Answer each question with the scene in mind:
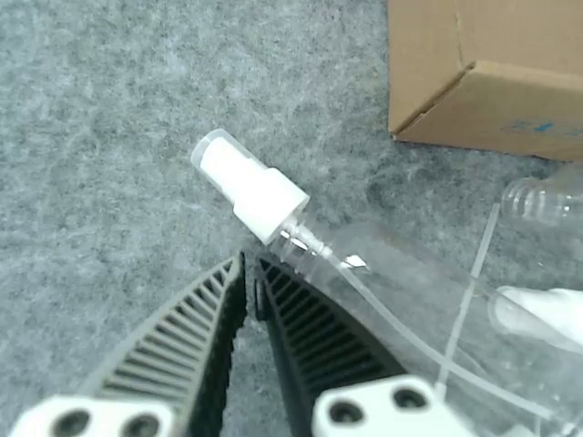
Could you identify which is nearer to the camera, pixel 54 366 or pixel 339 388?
pixel 339 388

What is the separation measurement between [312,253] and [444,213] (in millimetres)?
56

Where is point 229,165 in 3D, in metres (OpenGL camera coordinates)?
(-0.021, 0.019, -0.138)

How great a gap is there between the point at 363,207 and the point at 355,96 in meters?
0.042

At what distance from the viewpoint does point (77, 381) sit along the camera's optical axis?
130 mm

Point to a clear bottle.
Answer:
(410, 281)

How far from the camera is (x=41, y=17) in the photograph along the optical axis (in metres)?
0.149

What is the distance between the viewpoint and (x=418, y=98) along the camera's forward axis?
0.139 metres

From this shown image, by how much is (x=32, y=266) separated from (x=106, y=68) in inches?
2.89

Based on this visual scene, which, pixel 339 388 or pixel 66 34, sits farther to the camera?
pixel 66 34

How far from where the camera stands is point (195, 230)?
5.62 inches

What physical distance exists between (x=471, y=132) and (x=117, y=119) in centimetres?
12.8

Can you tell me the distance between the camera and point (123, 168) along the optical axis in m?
0.143

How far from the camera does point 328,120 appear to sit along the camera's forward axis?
0.155 meters

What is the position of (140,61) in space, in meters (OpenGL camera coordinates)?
(-0.055, 0.059, -0.151)

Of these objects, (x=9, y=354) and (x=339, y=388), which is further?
(x=9, y=354)

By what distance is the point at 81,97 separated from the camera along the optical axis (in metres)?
0.146

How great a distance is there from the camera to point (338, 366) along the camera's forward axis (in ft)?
0.288
